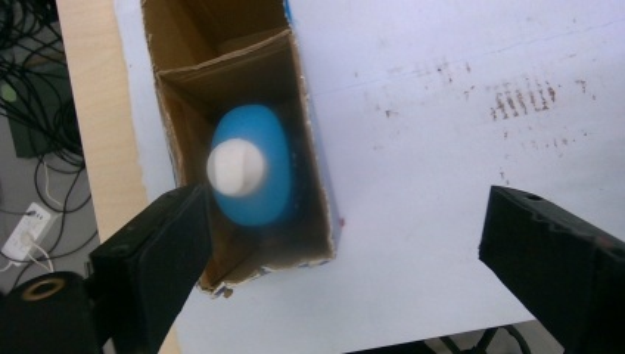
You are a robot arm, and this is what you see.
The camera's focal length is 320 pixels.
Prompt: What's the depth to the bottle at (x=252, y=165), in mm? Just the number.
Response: 180

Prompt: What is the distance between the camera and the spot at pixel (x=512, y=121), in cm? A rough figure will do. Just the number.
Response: 36

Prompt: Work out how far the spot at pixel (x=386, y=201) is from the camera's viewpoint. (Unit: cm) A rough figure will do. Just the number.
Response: 37

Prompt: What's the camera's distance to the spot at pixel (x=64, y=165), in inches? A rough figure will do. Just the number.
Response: 44

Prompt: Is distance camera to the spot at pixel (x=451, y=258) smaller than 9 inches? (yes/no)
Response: No

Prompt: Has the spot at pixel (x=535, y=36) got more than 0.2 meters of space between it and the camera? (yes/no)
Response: Yes

